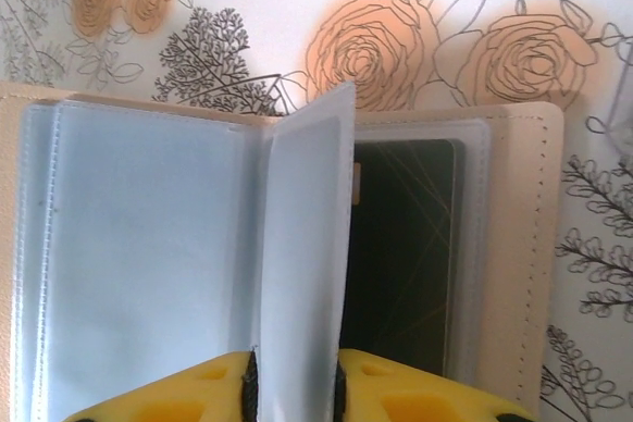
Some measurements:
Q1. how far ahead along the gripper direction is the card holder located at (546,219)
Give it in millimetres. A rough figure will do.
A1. 16mm or so.

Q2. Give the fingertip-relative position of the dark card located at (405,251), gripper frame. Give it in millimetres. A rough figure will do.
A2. Estimate: 29mm right, 16mm up and 23mm forward.

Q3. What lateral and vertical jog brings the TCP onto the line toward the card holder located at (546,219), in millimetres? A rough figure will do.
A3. About 58mm right and 29mm up.

